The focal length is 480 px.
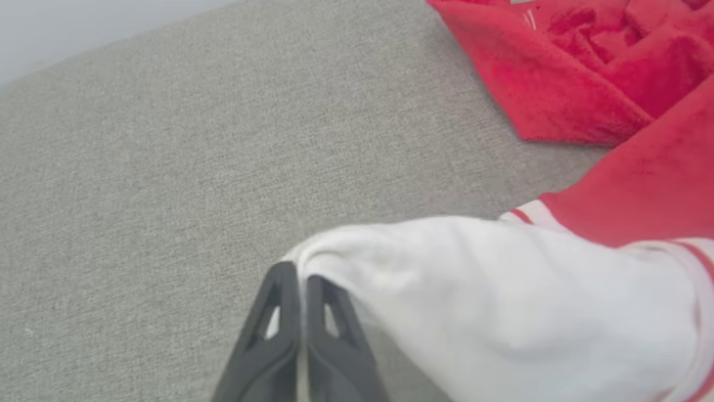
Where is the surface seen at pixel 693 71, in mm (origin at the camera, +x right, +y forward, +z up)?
(145, 217, 55)

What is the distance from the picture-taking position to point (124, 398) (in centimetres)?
19.3

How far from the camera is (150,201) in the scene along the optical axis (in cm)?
25.9

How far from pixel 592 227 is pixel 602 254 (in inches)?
3.13

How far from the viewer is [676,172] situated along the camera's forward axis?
196 mm

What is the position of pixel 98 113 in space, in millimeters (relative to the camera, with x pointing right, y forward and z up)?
(-180, 326, 61)

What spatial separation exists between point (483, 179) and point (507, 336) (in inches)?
5.23

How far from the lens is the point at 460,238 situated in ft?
0.352

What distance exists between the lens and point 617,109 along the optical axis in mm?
216

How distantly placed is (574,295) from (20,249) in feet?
0.927

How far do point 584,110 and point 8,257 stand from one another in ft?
1.013

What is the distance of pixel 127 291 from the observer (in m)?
0.225

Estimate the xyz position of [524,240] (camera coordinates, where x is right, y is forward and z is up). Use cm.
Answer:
(3.8, 11.2, -0.9)

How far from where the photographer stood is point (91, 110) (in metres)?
0.332

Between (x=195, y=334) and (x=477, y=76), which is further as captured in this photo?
(x=477, y=76)

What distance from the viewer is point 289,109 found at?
0.286m

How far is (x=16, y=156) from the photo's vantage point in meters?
0.315

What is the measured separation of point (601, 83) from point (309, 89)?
0.509 ft

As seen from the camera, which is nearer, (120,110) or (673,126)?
(673,126)

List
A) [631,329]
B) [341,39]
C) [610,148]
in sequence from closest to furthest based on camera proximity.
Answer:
[631,329]
[610,148]
[341,39]

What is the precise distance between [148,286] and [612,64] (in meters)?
0.237

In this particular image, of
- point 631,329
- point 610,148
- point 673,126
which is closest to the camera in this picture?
point 631,329
